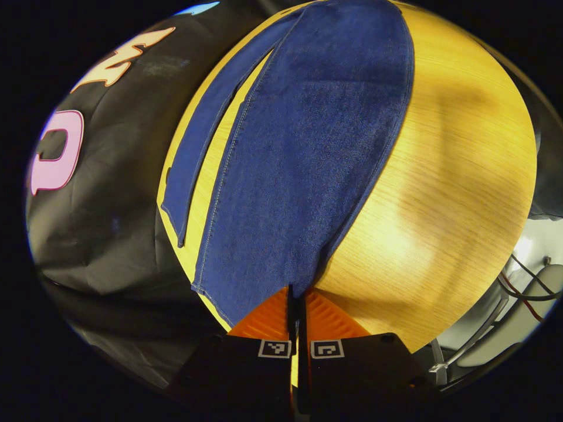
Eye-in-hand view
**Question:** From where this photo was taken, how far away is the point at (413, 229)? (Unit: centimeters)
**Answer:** 9 cm

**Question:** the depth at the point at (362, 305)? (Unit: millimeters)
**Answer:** 107 mm

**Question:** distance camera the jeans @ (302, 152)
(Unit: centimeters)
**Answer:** 15 cm

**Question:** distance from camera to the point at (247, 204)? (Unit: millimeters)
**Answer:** 192 mm

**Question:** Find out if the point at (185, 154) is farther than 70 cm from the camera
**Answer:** no

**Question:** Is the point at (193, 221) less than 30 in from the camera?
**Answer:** yes

